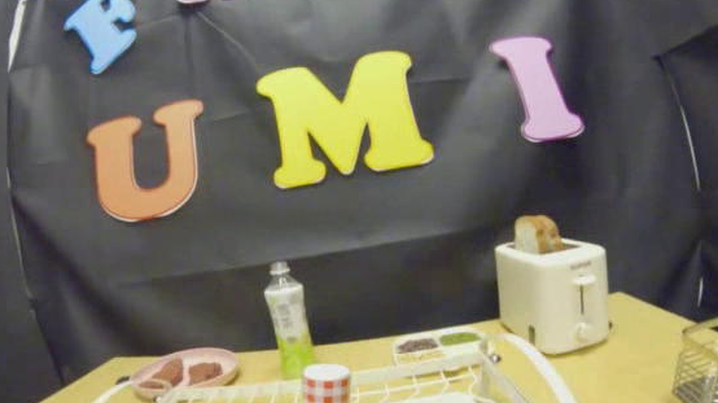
The toaster at (x=554, y=294) is at a depth of 541mm.
The range from the camera to the point at (x=65, y=174) is 877mm.
Going straight from the toaster at (x=554, y=294) to the point at (x=567, y=115) covers 569mm.
Of the point at (x=220, y=327) and the point at (x=551, y=341), the lower depth value goes to the point at (x=551, y=341).
The depth at the point at (x=363, y=314) is 865mm.
